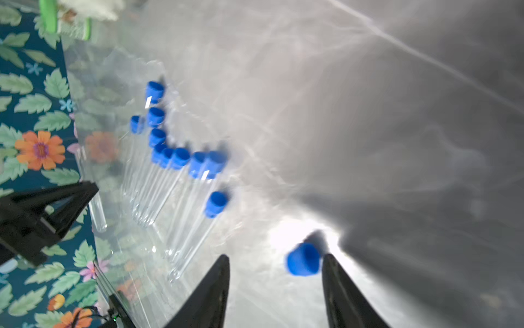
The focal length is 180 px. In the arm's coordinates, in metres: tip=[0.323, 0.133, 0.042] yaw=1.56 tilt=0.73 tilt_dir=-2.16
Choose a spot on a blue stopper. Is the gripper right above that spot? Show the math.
Blue stopper: pixel (303, 262)
Where the gripper would land: (294, 245)
Error right in the image ≈ 0.009 m
Error up in the image ≈ -0.004 m
Image right, in the arm's axes = (cos(yaw), sin(yaw)) = (cos(1.56), sin(1.56)) = (0.011, 1.000)
Image up, in the arm's axes = (-sin(yaw), cos(yaw)) = (-1.000, 0.011)
Move = error right · image right + error up · image up = 0.009 · (0.011, 1.000) + (-0.004) · (-1.000, 0.011) = (0.004, 0.009) m
Target = tip + move = (0.323, 0.133) + (0.004, 0.009) = (0.327, 0.142) m
Length of the move = √(0.004² + 0.009²) = 0.010 m
Lined up (within 0.02 m)? 0.010 < 0.02, so yes
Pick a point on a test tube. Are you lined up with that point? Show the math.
Test tube: pixel (188, 251)
Where the gripper would land: (294, 245)
Error right in the image ≈ -0.142 m
Error up in the image ≈ -0.059 m
Image right, in the arm's axes = (cos(yaw), sin(yaw)) = (cos(1.56), sin(1.56)) = (0.011, 1.000)
Image up, in the arm's axes = (-sin(yaw), cos(yaw)) = (-1.000, 0.011)
Move = error right · image right + error up · image up = -0.142 · (0.011, 1.000) + (-0.059) · (-1.000, 0.011) = (0.057, -0.143) m
Target = tip + move = (0.323, 0.133) + (0.057, -0.143) = (0.380, -0.010) m
Length of the move = √(0.057² + (-0.143)²) = 0.154 m
Lined up (within 0.02 m)? 0.154 ≥ 0.02, so no
